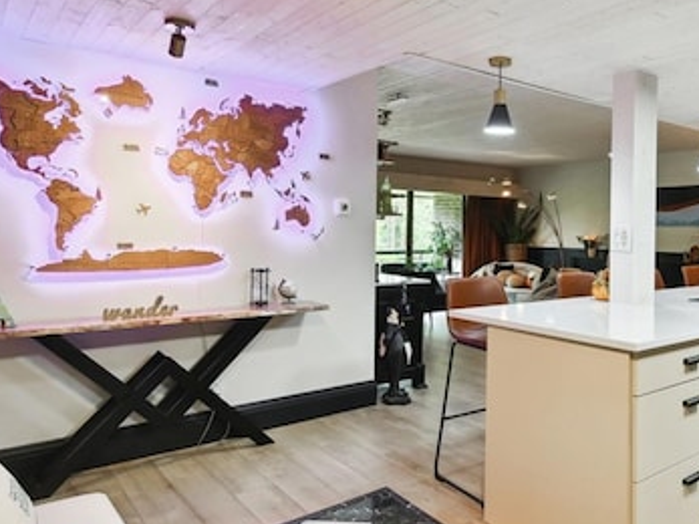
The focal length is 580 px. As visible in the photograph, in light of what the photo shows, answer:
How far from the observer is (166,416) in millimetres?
3558

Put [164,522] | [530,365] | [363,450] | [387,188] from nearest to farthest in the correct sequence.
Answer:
[530,365] < [164,522] < [363,450] < [387,188]

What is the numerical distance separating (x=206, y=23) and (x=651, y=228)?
8.09ft

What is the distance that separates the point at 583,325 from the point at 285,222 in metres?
2.19

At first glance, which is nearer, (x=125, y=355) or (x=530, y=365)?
(x=530, y=365)

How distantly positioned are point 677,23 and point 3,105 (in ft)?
10.4

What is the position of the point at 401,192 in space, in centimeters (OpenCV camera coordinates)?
(87, -112, 916)

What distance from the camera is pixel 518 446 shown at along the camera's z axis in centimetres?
237

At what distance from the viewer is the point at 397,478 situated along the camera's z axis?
3052 millimetres

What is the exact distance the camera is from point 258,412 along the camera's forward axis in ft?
12.6

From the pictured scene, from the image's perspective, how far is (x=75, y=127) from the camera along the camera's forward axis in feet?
10.8

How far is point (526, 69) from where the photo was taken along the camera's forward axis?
301 centimetres

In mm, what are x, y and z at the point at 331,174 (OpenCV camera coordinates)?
(-100, -605, 4010)

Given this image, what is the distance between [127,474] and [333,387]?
1.29 metres

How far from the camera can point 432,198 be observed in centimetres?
992

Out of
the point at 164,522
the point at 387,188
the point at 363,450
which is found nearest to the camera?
the point at 164,522

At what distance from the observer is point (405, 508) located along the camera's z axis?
2.74 meters

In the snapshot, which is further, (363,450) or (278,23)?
(363,450)

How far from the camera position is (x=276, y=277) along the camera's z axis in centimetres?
389

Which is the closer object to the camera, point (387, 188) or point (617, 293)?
point (617, 293)

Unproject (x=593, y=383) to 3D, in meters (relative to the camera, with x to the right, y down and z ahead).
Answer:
(0.89, 0.45, 2.02)

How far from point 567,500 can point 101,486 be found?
2283mm

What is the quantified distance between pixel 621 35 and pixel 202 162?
8.03 feet
